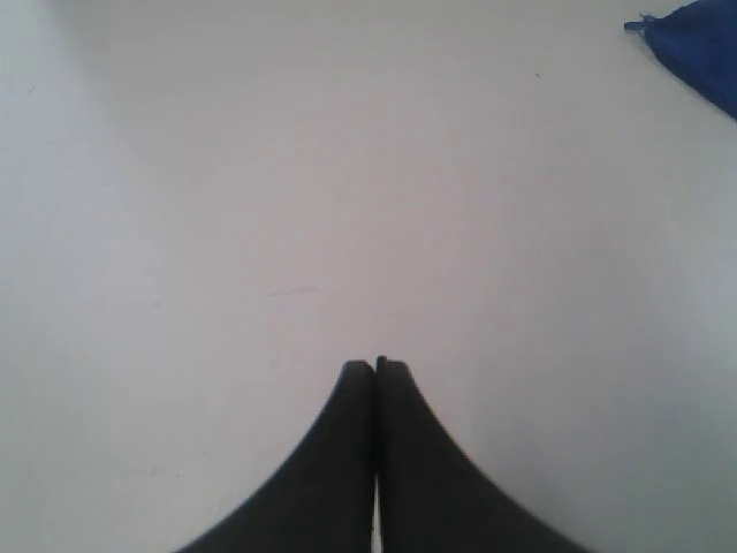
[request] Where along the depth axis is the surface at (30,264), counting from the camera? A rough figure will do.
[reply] 12 in or so.
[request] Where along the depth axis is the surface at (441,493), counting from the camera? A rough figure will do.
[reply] 3 in or so.
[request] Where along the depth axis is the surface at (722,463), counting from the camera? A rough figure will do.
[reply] 8 in or so.
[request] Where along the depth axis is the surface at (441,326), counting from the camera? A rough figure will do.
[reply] 10 in or so.
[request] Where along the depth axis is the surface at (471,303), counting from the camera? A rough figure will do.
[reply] 10 in or so.
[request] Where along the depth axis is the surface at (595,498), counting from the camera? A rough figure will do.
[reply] 8 in or so.
